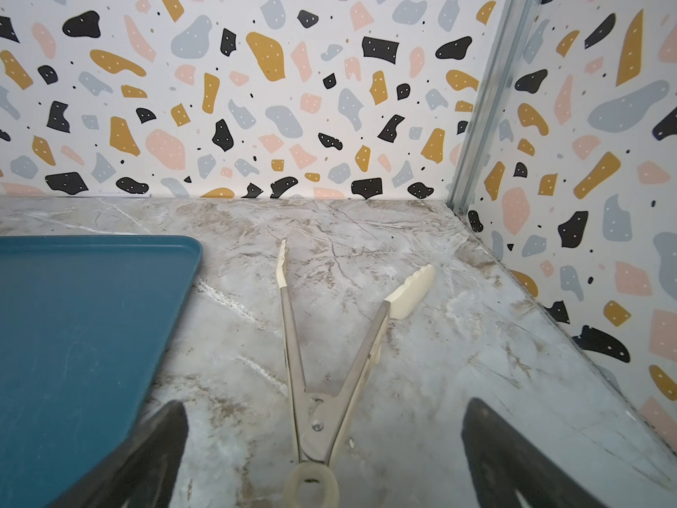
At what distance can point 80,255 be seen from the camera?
300 mm

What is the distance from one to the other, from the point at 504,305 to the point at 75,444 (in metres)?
0.36

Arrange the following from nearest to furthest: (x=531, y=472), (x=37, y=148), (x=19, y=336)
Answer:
(x=531, y=472) → (x=19, y=336) → (x=37, y=148)

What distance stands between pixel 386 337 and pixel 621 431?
0.17 m

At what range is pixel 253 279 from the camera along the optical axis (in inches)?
11.93

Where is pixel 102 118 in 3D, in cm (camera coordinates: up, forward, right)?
(18.3, 39.5, -34.3)

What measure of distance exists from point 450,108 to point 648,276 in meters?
0.31

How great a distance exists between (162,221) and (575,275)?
0.51 meters

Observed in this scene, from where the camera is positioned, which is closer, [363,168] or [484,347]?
[484,347]

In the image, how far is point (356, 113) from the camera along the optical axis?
43.0cm

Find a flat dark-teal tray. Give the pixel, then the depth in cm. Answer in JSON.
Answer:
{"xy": [35, 329], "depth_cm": 22.3}

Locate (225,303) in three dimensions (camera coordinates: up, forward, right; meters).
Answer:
(-0.045, 0.272, -0.111)

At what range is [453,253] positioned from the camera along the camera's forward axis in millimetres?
370

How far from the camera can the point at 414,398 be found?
21.6 cm

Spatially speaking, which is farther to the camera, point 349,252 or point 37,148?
point 37,148

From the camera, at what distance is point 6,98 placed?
365 millimetres

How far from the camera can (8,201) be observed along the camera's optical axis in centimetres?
38.4

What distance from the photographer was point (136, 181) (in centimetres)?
45.0
